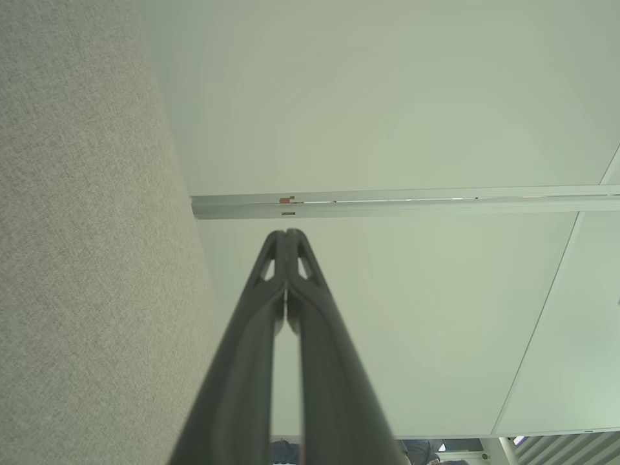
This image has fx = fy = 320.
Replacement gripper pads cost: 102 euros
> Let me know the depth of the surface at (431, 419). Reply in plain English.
The surface at (431, 419) is at a depth of 1.153 m.
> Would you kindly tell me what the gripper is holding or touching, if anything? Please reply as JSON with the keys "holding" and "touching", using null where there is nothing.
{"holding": null, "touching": null}
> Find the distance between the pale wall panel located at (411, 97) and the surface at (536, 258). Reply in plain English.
Measured in 3D, the distance from the pale wall panel located at (411, 97) to the surface at (536, 258) is 0.517 m.
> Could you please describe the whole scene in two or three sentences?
A dark gripper points towards large, pale greenish-white panels with a light strip running across between them. A plain, beige-grey textured surface fills the left side. Along the bottom edge there are some dark bluish shapes and a striped, slatted area towards the right.
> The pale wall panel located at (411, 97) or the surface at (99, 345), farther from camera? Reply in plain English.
Of the pale wall panel located at (411, 97) and the surface at (99, 345), the more remote from the camera is the pale wall panel located at (411, 97).
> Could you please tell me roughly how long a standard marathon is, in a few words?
About 42.2 kilometres
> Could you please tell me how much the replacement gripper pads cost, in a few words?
102 euros
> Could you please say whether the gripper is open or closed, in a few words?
Closed, fingertips together
